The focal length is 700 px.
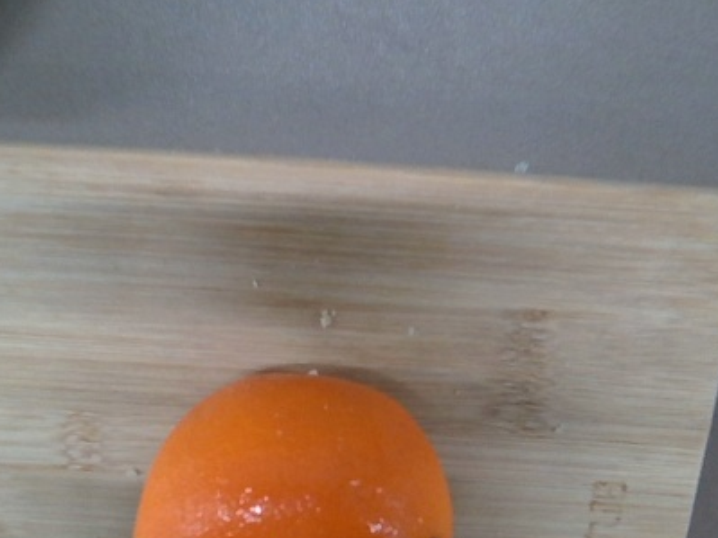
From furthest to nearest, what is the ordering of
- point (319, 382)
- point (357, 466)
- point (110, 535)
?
point (110, 535), point (319, 382), point (357, 466)

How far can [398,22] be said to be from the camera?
7.34 inches

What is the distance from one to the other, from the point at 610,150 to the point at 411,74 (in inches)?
2.31

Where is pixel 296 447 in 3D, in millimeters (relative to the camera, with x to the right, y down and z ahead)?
(-14, 39, 149)

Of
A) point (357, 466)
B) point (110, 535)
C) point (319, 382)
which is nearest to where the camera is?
point (357, 466)

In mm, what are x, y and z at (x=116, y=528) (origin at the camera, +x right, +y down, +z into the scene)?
(-71, 76, 198)

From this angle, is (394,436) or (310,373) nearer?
(394,436)

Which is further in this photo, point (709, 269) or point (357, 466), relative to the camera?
point (709, 269)

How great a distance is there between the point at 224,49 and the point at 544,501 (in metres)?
0.154

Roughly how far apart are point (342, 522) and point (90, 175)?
0.352 ft

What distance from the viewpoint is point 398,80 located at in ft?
0.620

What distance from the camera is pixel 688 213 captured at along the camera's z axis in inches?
7.27

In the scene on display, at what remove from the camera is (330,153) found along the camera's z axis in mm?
192

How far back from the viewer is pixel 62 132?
0.620 feet

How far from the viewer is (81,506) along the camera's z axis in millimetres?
197

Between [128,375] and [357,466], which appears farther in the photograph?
[128,375]

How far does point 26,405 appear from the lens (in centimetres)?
19.0

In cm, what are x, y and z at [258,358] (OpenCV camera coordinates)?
(-2.8, 2.5, 18.9)

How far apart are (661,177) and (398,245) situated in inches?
3.02

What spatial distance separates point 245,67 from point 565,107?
0.086 metres

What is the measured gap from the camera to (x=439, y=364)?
0.625 ft

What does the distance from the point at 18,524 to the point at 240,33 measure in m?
0.154

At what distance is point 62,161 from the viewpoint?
0.178m
